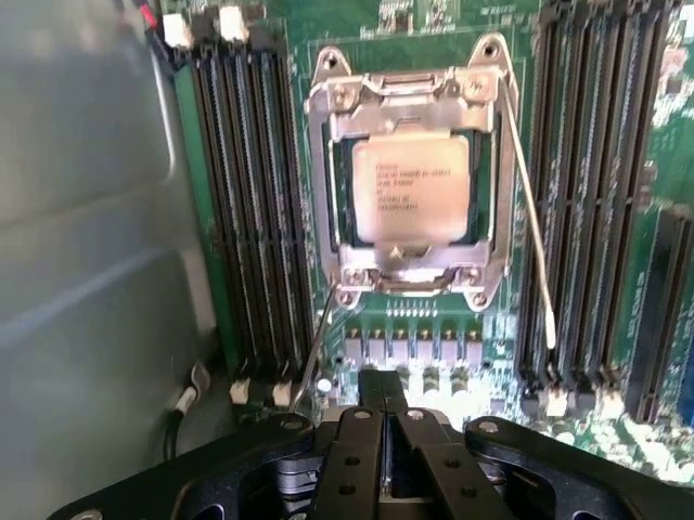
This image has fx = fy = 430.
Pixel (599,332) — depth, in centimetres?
Close to 17.0 cm.
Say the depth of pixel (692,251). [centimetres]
The depth is 15.1 cm.
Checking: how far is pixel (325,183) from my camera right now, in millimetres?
Around 168 mm.
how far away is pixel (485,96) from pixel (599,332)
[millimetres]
~104 mm
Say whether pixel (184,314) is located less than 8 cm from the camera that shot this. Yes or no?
No.
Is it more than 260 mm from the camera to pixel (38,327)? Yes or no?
No.
